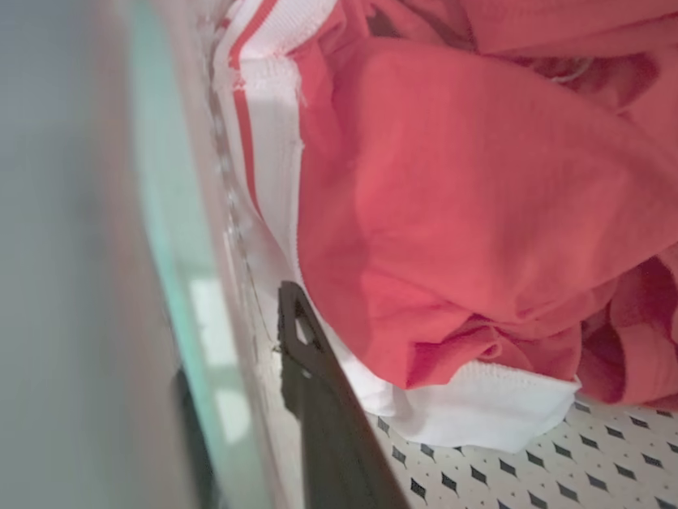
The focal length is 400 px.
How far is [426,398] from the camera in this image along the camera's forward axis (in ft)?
0.615

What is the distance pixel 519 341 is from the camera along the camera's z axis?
19.6cm

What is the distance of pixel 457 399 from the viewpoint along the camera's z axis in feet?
0.620

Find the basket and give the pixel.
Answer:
(567,482)

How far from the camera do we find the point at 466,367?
181 millimetres

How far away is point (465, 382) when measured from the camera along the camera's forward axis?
0.185 metres

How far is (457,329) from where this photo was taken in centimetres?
17.4
